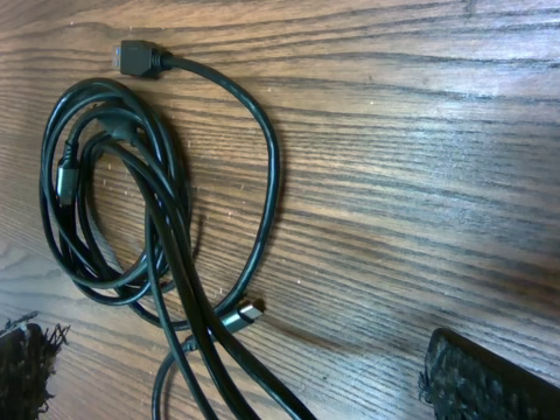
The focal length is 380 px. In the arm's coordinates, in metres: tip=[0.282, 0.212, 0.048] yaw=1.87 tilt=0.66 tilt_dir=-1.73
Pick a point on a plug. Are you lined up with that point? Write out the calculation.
Plug: pixel (139, 56)
Going straight down, the gripper lands at: (333, 280)
Error right in the image ~ -0.096 m
Error up in the image ~ 0.091 m
Image right, in the arm's axes = (cos(yaw), sin(yaw)) = (cos(1.87), sin(1.87)) = (-0.295, 0.956)
Image up, in the arm's axes = (-sin(yaw), cos(yaw)) = (-0.956, -0.295)
Move = error right * image right + error up * image up = -0.096 * (-0.295, 0.956) + 0.091 * (-0.956, -0.295) = (-0.059, -0.119) m
New position = tip + move = (0.282, 0.212) + (-0.059, -0.119) = (0.223, 0.093) m
Distance to move = sqrt((-0.059)**2 + (-0.119)**2) = 0.133 m
Lined up (within 0.02 m)? 0.133 >= 0.02, so no
